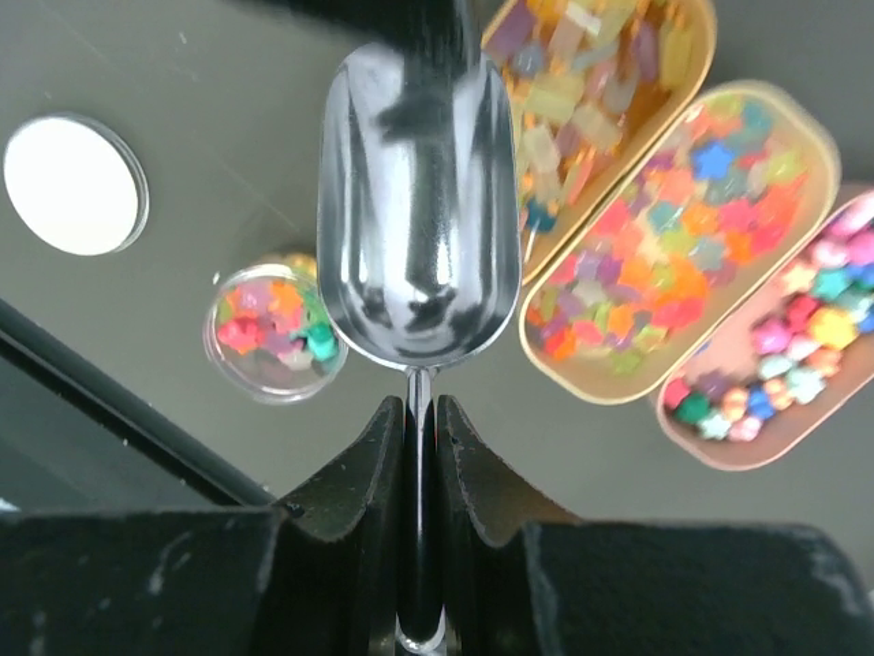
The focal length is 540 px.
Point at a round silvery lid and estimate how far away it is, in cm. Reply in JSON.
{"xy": [77, 190], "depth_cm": 33.1}
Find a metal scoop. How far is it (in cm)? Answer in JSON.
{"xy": [419, 258], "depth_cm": 13.1}
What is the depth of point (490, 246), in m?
0.135
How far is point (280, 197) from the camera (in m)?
0.338
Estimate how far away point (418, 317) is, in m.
0.132
